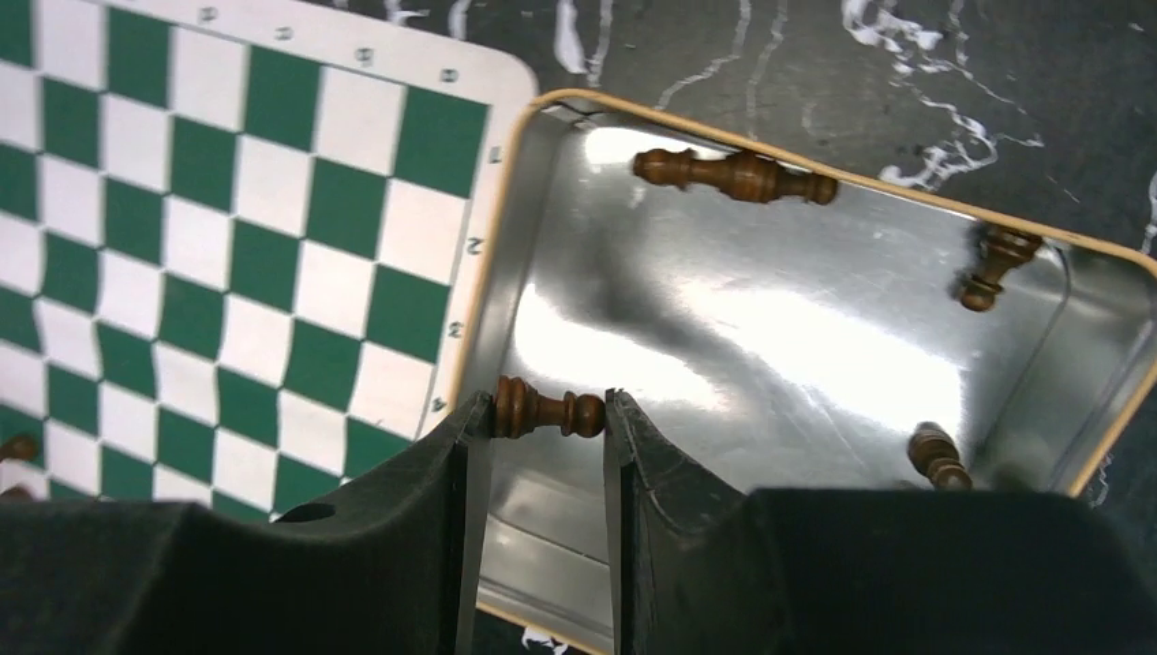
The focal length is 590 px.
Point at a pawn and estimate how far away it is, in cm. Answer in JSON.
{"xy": [749, 176], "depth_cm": 19.2}
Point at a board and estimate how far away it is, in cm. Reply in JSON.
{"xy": [254, 142], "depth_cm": 25.4}
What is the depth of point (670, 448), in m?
0.102
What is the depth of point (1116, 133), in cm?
18.3
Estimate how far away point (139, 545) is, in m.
0.032
